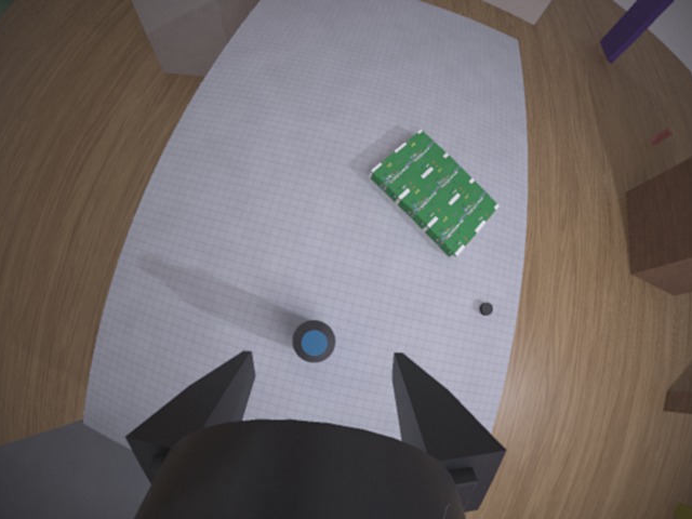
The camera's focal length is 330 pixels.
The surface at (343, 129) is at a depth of 626 mm.
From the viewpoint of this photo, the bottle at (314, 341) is 370 mm away.
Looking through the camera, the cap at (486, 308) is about 567 mm away.
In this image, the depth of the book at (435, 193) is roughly 586 mm.
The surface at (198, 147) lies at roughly 585 mm from the camera.
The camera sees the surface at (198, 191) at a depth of 566 mm.
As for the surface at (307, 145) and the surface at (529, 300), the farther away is the surface at (529, 300).
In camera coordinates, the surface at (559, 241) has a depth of 1333 mm.
